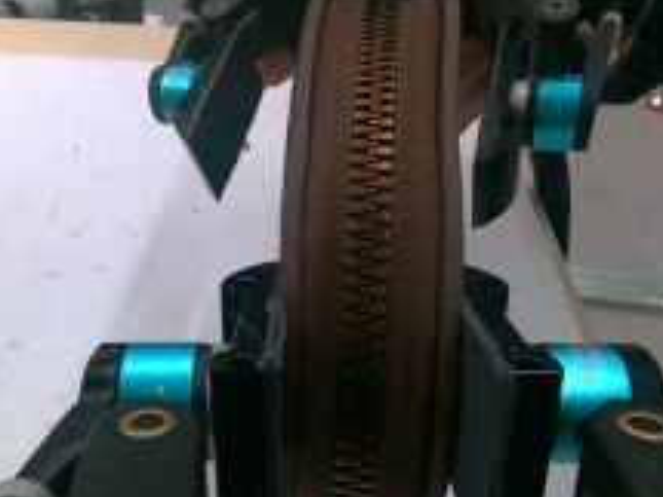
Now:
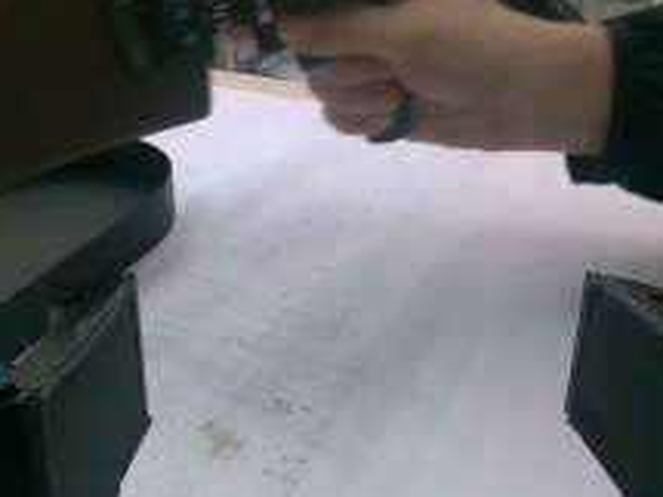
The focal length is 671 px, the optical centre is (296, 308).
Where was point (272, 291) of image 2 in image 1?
[29, 425]
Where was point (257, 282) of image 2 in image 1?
[1, 412]
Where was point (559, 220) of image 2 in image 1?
hidden
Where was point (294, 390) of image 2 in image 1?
out of view
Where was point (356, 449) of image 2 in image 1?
out of view
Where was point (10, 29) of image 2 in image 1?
out of view
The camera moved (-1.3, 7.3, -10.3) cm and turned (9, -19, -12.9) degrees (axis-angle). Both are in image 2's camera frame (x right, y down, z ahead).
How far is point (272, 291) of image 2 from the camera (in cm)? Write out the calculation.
Match in image 1: (29, 425)
Lens distortion: small
With the camera's turn undone = (29, 425) rotated by (-9, 19, 12.9) degrees = (229, 487)
Disparity in y = 487 − 291 = 196 px
Pixels from centre = 487 − 308 = 179 px
Depth = (focal length × move down − pixels from centre × move ahead) ÷ disparity = (671 × 7.3 − 179 × (-10.3)) ÷ 196 = (4898.3 − (-1843.7)) ÷ 196 = 6742 ÷ 196 = 34.4 cm
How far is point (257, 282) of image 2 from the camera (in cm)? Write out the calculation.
Match in image 1: (1, 412)
Lens distortion: small
With the camera's turn undone = (1, 412) rotated by (-9, 19, 12.9) degrees = (209, 468)
Disparity in y = 468 − 282 = 186 px
Pixels from centre = 468 − 308 = 160 px
Depth = (focal length × move down − pixels from centre × move ahead) ÷ disparity = (671 × 7.3 − 160 × (-10.3)) ÷ 186 = (4898.3 − (-1648)) ÷ 186 = 6546.3 ÷ 186 = 35.2 cm
